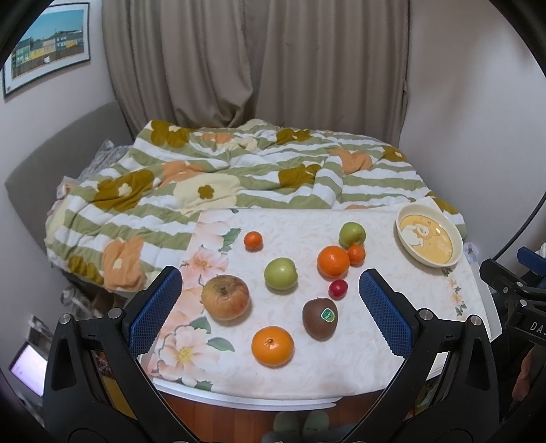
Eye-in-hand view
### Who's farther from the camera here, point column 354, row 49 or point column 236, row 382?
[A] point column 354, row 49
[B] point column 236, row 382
A

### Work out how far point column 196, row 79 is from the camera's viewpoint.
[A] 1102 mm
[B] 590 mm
A

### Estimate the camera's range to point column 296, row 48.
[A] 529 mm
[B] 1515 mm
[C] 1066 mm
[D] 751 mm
C

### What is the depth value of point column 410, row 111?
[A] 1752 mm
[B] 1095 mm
B

